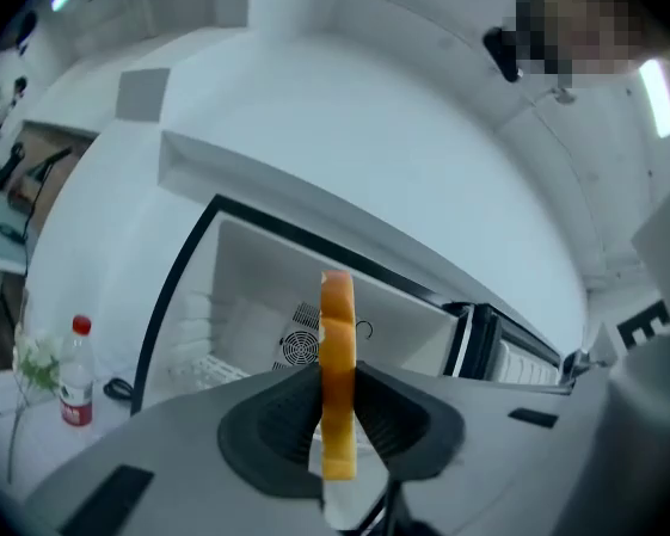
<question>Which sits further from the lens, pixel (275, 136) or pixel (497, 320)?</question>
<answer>Pixel (275, 136).</answer>
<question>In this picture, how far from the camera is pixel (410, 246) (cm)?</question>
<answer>I'd say 58 cm.</answer>
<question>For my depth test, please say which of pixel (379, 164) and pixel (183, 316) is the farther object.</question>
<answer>Pixel (379, 164) is the farther one.</answer>
